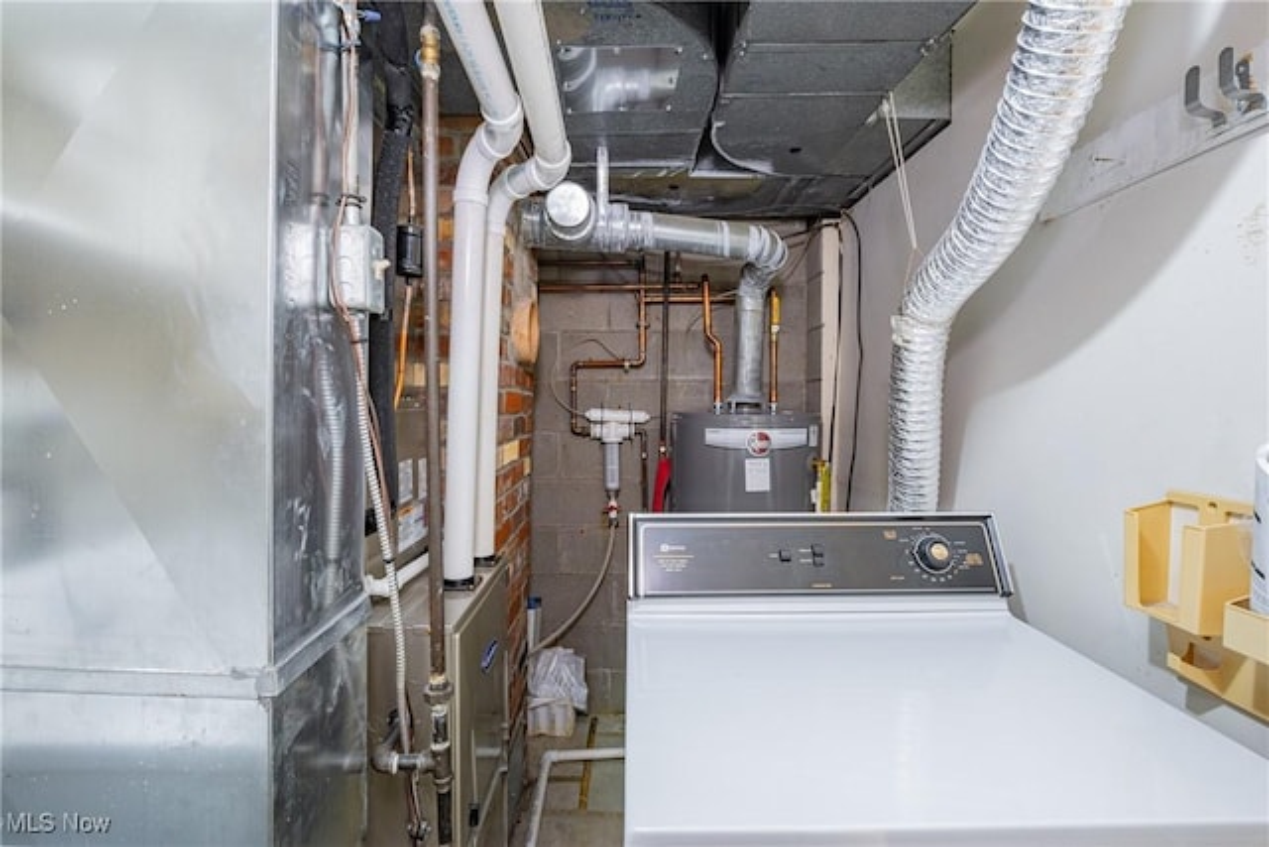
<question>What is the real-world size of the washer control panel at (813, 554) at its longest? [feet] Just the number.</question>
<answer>2.4</answer>
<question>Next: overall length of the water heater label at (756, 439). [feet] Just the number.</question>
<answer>0.9</answer>
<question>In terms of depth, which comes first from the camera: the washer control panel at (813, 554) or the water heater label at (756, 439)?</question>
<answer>washer control panel</answer>
